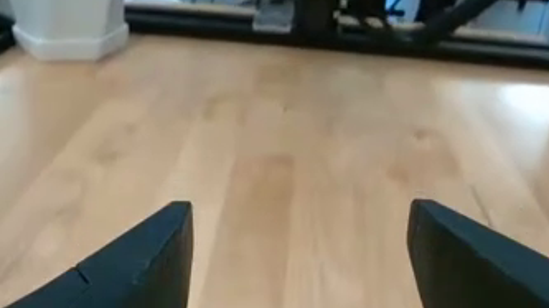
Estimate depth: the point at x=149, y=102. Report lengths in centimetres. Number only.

52.3

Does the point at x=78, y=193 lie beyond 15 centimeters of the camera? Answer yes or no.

Yes

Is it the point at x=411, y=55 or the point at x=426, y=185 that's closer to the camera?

point at x=426, y=185

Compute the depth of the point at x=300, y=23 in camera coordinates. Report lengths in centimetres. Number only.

69.7

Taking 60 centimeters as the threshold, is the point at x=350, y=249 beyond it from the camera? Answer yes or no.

No

